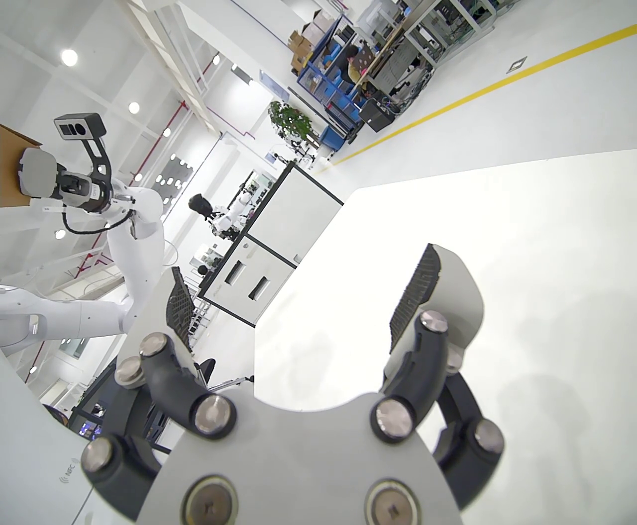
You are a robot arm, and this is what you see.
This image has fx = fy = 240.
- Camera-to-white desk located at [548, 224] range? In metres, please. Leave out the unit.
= 0.22
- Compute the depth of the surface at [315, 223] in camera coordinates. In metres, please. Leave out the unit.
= 1.06
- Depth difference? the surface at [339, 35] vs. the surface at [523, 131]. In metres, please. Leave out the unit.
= 1.87
